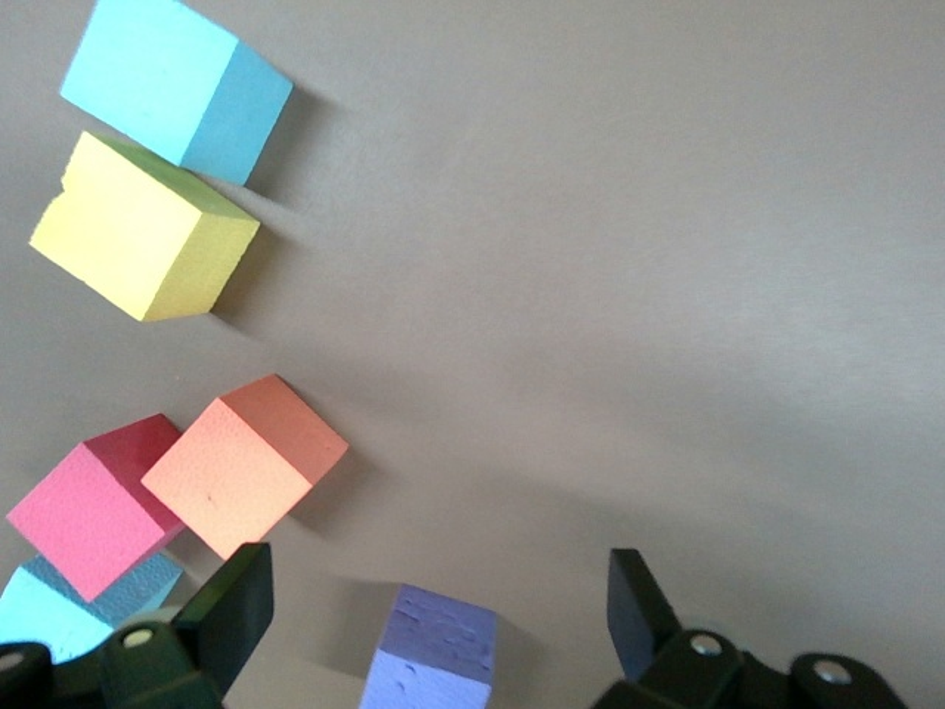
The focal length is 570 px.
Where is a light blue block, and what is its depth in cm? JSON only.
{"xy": [179, 80], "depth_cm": 23.9}
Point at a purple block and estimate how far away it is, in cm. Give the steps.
Location: (433, 649)
Edges: (378, 645), (492, 676)
Apparent size = sqrt((492 - 378)^2 + (676 - 645)^2) = 118 px
Physical size ≈ 5.9 cm
Distance from the camera = focal length * physical size / apparent size = 570 * 5.9 / 118 = 28.5 cm
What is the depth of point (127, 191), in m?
0.250
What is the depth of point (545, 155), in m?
0.292
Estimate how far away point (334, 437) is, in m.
0.317
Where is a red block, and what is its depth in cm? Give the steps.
Location: (89, 508)
Edges: (71, 453), (162, 546)
Apparent size = sqrt((162 - 71)^2 + (546 - 453)^2) = 130 px
Physical size ≈ 6.2 cm
Distance from the camera = focal length * physical size / apparent size = 570 * 6.2 / 130 = 27.2 cm
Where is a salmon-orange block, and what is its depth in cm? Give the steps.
Location: (244, 461)
Edges: (187, 523), (304, 402)
Apparent size = sqrt((304 - 187)^2 + (523 - 402)^2) = 168 px
Physical size ≈ 8.2 cm
Distance from the camera = focal length * physical size / apparent size = 570 * 8.2 / 168 = 27.8 cm
